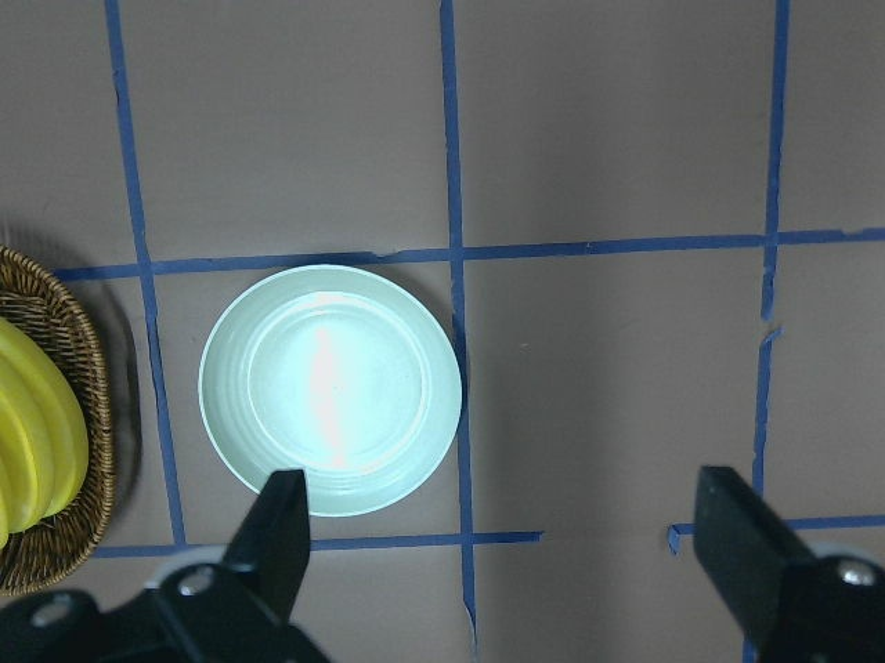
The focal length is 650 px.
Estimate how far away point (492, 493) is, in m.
0.531
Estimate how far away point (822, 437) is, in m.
0.523
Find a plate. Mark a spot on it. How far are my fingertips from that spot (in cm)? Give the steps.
Where the fingertips would meet: pixel (500, 486), depth ≈ 15.9 cm
Plate: pixel (328, 391), depth ≈ 50.7 cm
Forward = object depth - fingertip depth = 50.7 - 15.9 = 34.8 cm
Right of the fingertips ≈ -10.9 cm
Down from the fingertips ≈ 1.0 cm
Distance = sqrt(forward^2 + right^2 + down^2) = sqrt(34.8^2 + (-10.9)^2 + 1.0^2) = 36.5 cm
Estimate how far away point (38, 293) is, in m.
0.483
